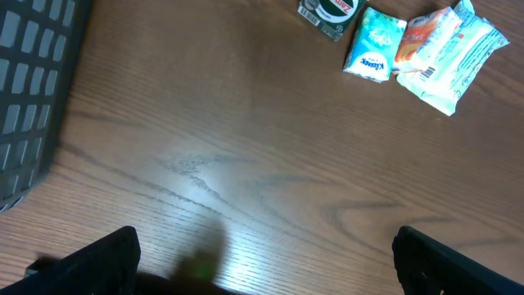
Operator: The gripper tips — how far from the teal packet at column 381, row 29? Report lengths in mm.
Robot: 312 millimetres
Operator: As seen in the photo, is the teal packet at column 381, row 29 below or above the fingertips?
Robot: above
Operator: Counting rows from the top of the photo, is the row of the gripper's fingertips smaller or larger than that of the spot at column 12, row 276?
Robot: smaller
